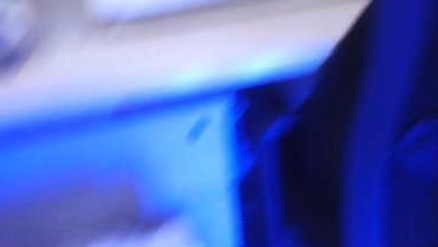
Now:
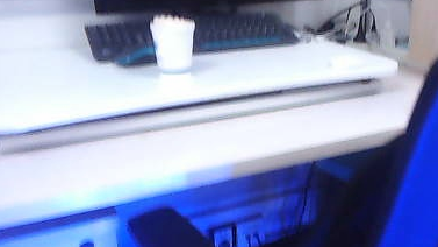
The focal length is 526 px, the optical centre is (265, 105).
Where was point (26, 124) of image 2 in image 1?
[139, 4]
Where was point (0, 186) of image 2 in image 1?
[118, 65]
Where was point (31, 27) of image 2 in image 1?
out of view
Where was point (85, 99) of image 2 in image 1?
out of view
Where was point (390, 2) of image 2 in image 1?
out of view
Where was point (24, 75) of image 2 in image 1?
out of view
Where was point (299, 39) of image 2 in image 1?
out of view
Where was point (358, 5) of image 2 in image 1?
out of view
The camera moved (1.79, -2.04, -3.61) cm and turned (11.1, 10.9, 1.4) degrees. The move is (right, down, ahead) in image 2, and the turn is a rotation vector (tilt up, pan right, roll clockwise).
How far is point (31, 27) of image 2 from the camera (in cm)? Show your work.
Same point in image 1: out of view, so can't triangulate
Estimated depth ≈ 116.9 cm
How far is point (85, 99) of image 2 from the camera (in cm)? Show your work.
Same point in image 1: out of view, so can't triangulate
Estimated depth ≈ 82.2 cm
